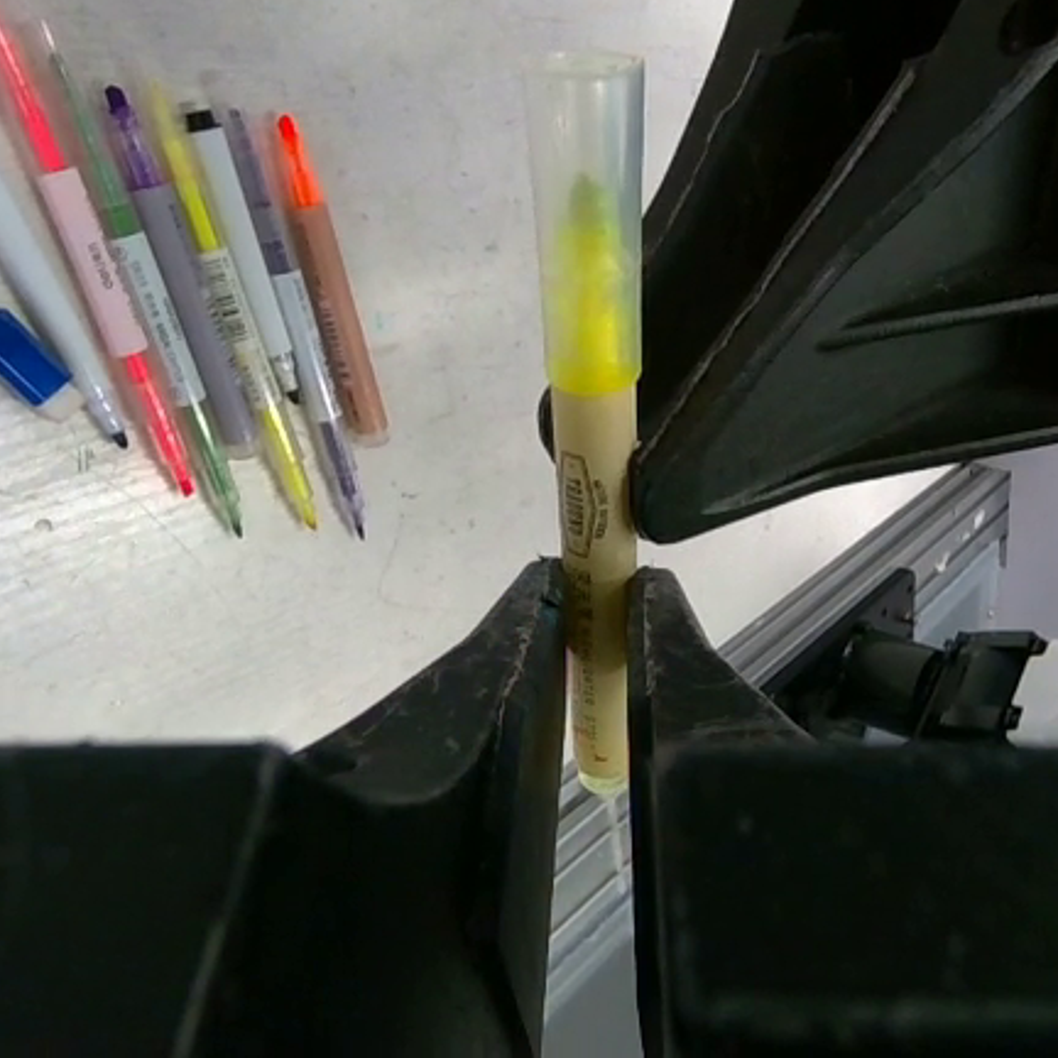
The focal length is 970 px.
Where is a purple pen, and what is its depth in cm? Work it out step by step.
Pixel: (157, 206)
Edge pixels: (114, 87), (249, 455)
Size in pixels = sqrt((249 - 114)^2 + (455 - 87)^2) = 392 px
Actual size ≈ 10.4 cm
Distance = focal length * actual size / size in pixels = 970 * 10.4 / 392 = 25.7 cm
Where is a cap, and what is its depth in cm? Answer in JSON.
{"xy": [1, 341], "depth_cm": 22.9}
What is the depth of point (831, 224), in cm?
12.5
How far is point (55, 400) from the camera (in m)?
0.250
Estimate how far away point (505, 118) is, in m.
0.353
